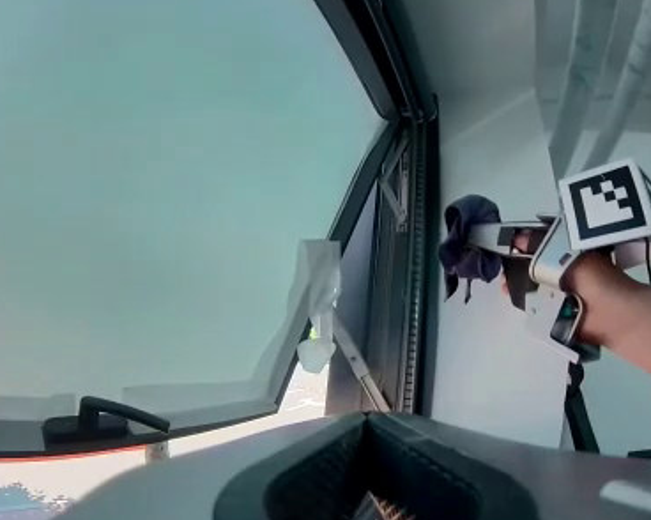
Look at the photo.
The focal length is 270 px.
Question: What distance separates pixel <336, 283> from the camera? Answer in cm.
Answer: About 57.1 centimetres.

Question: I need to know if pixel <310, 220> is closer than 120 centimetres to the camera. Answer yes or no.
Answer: Yes.

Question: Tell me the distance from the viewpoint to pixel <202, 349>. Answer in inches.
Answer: Estimated at 17.1 inches.

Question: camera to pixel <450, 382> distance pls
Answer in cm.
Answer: Depth: 44.2 centimetres.

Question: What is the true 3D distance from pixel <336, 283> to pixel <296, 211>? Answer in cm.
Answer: ~17.3 centimetres

